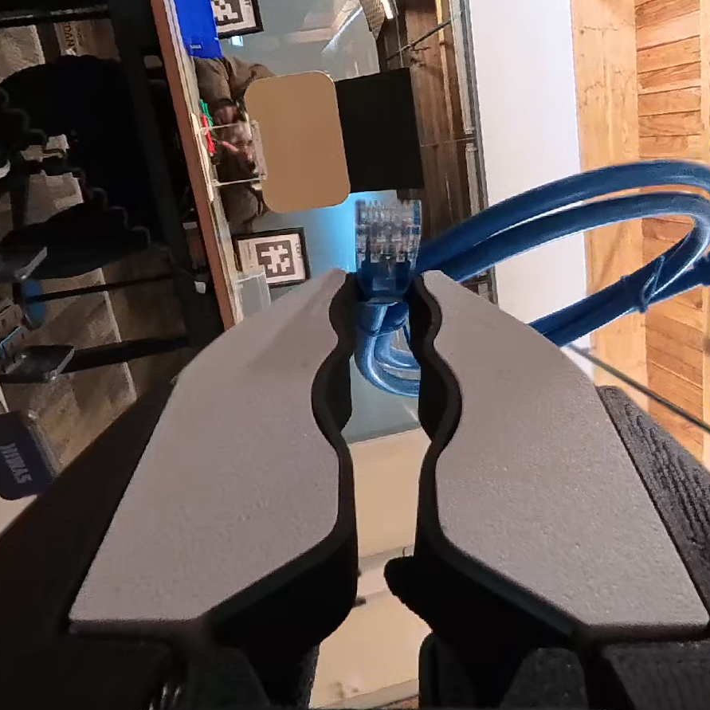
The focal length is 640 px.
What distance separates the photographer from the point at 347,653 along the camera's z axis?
4970 mm

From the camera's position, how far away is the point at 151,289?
4226mm

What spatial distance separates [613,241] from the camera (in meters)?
4.145

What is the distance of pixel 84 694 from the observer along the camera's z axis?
0.202 ft

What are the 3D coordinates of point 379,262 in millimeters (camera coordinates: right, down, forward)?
(5, -18, 123)

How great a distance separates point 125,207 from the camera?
167.5 cm

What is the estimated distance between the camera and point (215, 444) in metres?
0.087

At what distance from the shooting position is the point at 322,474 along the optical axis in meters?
0.082

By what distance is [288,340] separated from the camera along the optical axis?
4.13 inches

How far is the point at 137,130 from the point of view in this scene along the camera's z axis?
1.705m

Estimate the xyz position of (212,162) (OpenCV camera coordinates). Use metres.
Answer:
(-0.389, -0.540, 1.773)
